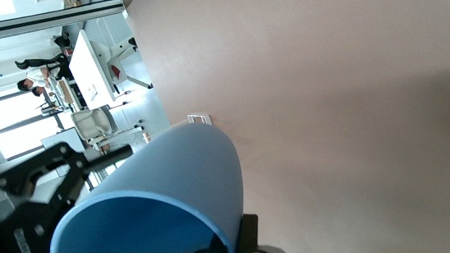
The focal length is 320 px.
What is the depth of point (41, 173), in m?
0.24
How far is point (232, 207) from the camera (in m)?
0.14
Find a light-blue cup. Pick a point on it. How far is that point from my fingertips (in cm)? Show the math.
Where the fingertips would meet: pixel (240, 233), depth ≈ 16.4 cm
Light-blue cup: pixel (174, 195), depth ≈ 11.6 cm
Ahead = object depth − fingertip depth = 11.6 − 16.4 = -4.8 cm
Right of the fingertips ≈ -2.1 cm
Down from the fingertips ≈ -3.1 cm
Distance = √(ahead² + right² + down²) = √((-4.8)² + (-2.1)² + (-3.1)²) = 6.1 cm
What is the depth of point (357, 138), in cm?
50.6
